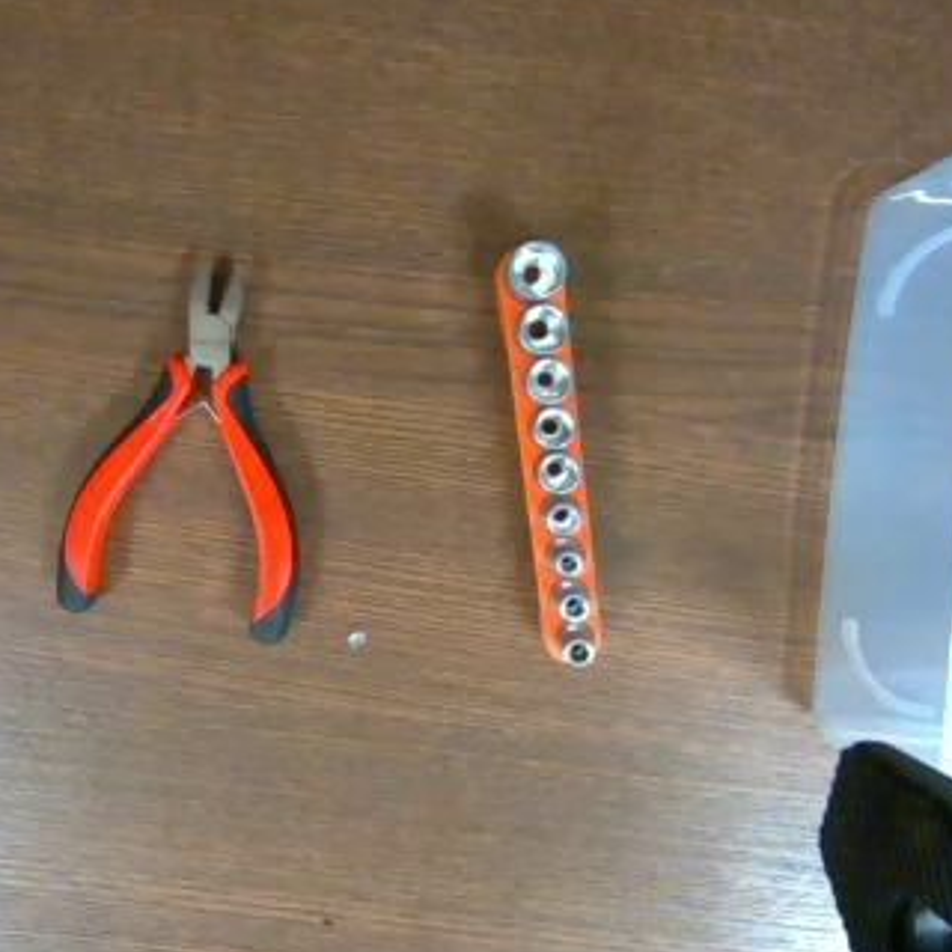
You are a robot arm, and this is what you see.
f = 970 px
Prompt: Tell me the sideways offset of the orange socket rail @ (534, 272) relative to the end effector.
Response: 44 mm right

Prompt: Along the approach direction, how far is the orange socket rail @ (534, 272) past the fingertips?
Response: approximately 193 mm

